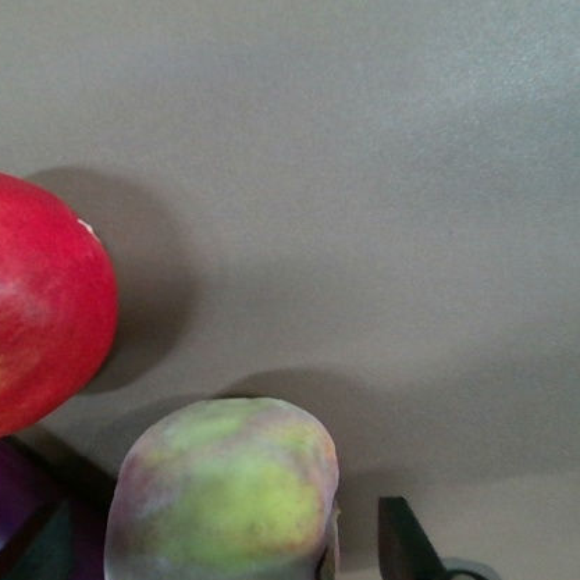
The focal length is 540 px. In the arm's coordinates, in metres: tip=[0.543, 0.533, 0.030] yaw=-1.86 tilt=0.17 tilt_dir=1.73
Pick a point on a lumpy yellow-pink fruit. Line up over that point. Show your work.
Lumpy yellow-pink fruit: at (223, 527)
Spot straight below the gripper: (225, 509)
Offset right in the picture ≈ 0.007 m
Offset up in the picture ≈ 0.018 m, ignoring height (the point only appears below the landing spot because of the viewpoint)
Picture right, in the arm's axes = (cos(yaw), sin(yaw)) = (cos(-1.86), sin(-1.86)) = (-0.285, -0.958)
Picture up, in the arm's axes = (-sin(yaw), cos(yaw)) = (0.958, -0.285)
Move = offset right × picture right + offset up × picture up = 0.007 × (-0.285, -0.958) + 0.018 × (0.958, -0.285) = (0.015, -0.012) m
Target = tip + move = (0.543, 0.533) + (0.015, -0.012) = (0.558, 0.521) m
Length of the move = √(0.015² + (-0.012)²) = 0.019 m
Lined up to begin with (within 0.02 m)? 0.019 < 0.02, so yes
